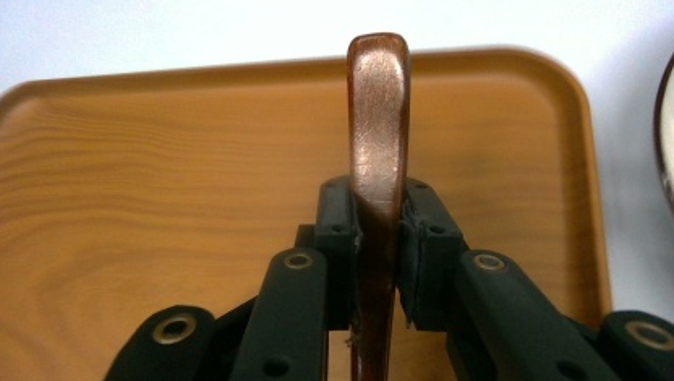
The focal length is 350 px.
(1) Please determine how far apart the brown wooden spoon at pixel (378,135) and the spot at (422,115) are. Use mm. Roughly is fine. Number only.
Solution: 93
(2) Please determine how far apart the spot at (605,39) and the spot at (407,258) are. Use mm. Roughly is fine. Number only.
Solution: 156
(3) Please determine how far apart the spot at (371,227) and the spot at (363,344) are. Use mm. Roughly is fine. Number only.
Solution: 31
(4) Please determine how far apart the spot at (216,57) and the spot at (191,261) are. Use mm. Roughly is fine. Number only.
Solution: 139
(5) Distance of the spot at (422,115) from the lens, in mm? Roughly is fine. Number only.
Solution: 165
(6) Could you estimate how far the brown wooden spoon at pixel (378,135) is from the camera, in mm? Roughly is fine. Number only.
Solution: 81
